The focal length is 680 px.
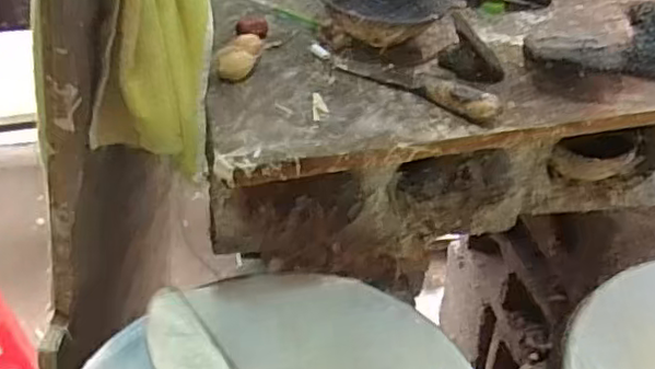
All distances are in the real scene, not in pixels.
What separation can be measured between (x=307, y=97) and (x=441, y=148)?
0.138 meters

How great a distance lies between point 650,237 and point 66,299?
716mm

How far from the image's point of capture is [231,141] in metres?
0.601

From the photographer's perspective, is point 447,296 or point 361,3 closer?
point 361,3

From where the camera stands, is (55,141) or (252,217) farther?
(252,217)

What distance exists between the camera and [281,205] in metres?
0.805

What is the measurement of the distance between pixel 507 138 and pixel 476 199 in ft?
0.627

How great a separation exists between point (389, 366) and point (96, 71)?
0.372 metres

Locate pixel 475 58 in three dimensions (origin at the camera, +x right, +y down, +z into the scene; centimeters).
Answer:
(15.3, -13.0, 69.1)

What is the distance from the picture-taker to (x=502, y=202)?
2.641ft

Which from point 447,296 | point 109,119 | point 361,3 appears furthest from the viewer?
point 447,296

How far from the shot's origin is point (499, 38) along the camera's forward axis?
75.7 cm

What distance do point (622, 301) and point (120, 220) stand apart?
590mm

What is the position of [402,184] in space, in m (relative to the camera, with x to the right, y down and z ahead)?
(0.092, 0.000, 0.825)

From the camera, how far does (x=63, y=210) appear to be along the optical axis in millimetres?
648

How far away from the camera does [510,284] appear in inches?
47.31

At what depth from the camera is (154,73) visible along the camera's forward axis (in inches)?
24.89

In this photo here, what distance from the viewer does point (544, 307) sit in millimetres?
1068

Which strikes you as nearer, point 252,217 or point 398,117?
point 398,117

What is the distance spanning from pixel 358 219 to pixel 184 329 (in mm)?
261

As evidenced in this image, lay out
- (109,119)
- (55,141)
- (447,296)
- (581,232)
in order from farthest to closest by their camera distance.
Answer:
(447,296), (581,232), (109,119), (55,141)

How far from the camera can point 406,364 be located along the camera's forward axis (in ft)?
2.049

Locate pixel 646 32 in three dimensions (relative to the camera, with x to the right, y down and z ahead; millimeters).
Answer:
(344, -164, 703)
